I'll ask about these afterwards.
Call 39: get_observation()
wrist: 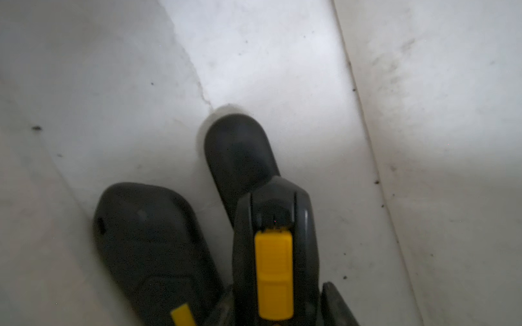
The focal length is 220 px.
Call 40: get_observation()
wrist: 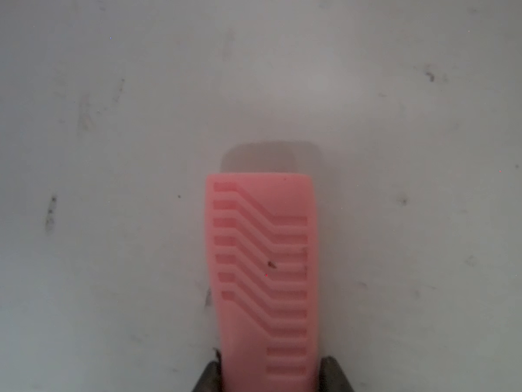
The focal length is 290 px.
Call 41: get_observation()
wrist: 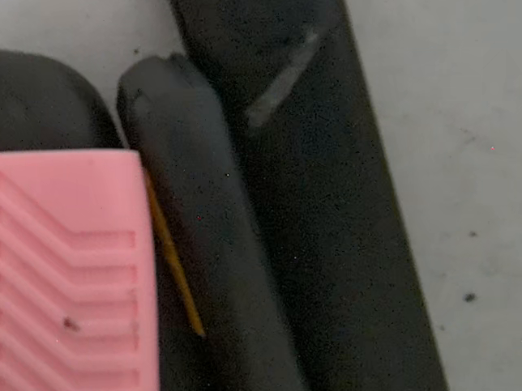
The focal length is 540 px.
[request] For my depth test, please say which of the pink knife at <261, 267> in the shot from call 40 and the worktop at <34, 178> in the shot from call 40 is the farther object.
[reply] worktop
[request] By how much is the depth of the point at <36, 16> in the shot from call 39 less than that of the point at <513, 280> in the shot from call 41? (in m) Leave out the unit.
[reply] 0.057
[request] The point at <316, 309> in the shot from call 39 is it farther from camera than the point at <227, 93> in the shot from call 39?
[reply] no
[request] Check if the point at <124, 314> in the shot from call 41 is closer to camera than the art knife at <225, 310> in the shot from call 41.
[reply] yes
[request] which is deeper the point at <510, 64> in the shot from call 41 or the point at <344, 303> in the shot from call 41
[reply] point at <510, 64> in the shot from call 41
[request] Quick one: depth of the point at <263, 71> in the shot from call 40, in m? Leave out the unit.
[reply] 0.104
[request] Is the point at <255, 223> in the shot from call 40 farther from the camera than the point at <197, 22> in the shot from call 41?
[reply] no
